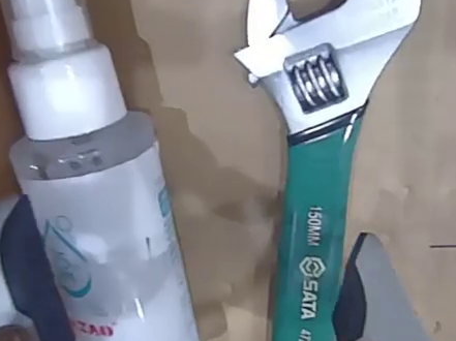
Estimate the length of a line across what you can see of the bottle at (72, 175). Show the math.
True span ≈ 3.8 cm
Edge pixels: (24, 192), (158, 146)
Apparent span = √((158 − 24)² + (192 − 146)²) = 142 px
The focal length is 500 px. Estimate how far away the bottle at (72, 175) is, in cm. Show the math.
Distance = focal length × true span / apparent span = 500 × 3.8 / 142 = 13.4 cm
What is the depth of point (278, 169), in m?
0.152
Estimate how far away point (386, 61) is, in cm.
12.8
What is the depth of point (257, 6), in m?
0.129
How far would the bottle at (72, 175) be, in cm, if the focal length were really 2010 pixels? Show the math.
Distance = focal length × true span / apparent span = 2010 × 3.8 / 142 = 53.8 cm
